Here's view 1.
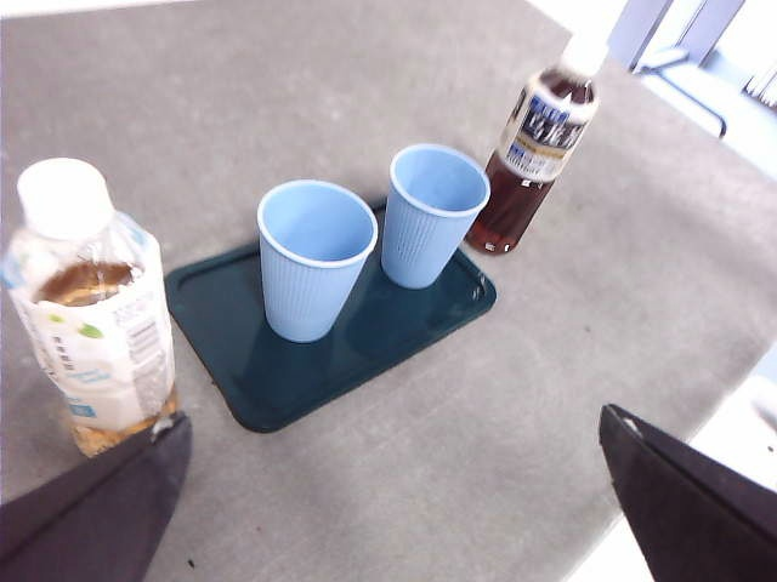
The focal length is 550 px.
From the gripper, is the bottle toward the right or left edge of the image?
Left.
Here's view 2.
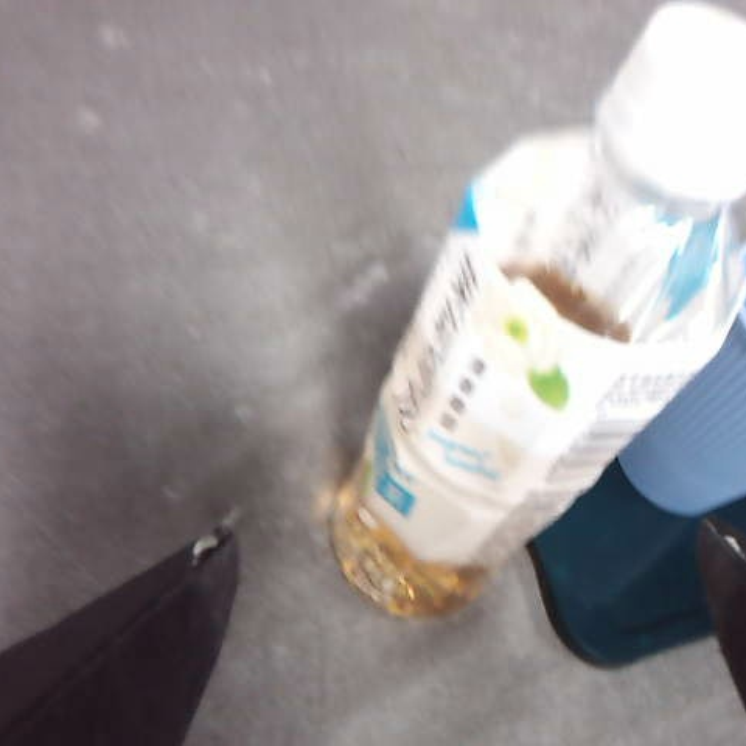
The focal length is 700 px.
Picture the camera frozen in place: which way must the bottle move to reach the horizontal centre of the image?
Left.
